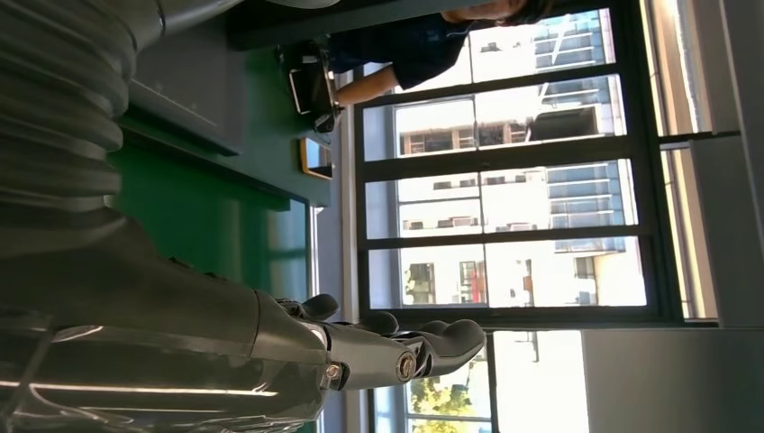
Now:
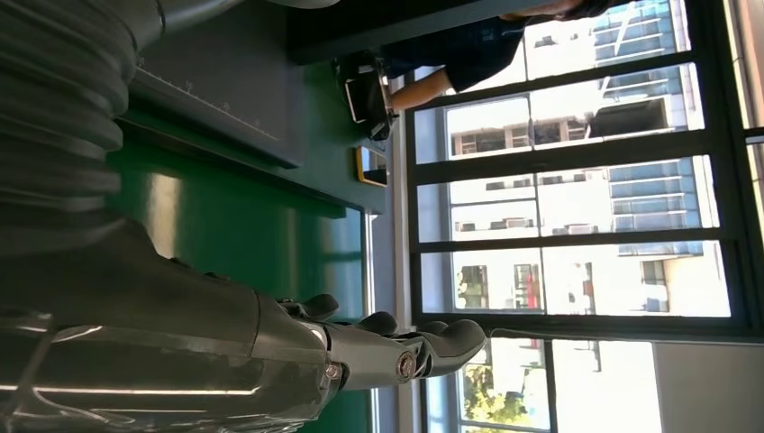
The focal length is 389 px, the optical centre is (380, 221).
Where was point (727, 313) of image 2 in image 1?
[643, 302]
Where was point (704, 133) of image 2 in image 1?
[627, 139]
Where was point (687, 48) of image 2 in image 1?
[613, 60]
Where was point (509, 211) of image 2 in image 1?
[455, 209]
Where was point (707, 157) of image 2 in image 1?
[629, 161]
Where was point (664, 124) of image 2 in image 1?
[595, 131]
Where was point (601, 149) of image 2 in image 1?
[538, 151]
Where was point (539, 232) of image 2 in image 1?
[482, 229]
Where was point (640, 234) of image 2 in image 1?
[573, 231]
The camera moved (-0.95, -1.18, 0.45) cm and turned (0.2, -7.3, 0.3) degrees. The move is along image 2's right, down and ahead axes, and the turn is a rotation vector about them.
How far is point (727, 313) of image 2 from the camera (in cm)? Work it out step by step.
Match in image 1: (643, 302)
Lens distortion: small
Without the rotation = (643, 302) rotated by (-0.2, 7.3, -0.3) degrees = (723, 310)
Shift in x = 723 − 727 = -4 px, too small to triangulate
Depth ≈ 213.6 cm
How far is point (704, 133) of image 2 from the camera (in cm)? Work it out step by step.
Match in image 1: (627, 139)
Lens distortion: small
Without the rotation = (627, 139) rotated by (-0.2, 7.3, -0.3) degrees = (702, 131)
Shift in x = 702 − 704 = -2 px, too small to triangulate
Depth ≈ 226.9 cm
